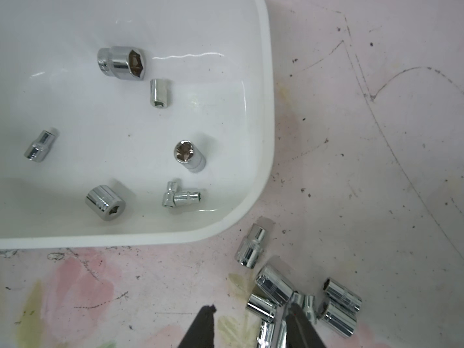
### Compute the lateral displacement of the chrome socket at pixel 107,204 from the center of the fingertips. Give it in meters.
left: 0.109

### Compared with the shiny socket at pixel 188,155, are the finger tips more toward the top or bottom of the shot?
bottom

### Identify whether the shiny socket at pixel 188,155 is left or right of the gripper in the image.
left

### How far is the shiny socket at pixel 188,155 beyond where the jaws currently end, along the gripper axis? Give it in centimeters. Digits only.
9.8

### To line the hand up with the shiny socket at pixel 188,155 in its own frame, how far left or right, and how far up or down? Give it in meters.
left: 0.046; up: 0.036

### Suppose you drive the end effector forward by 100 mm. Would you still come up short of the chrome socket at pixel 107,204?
no

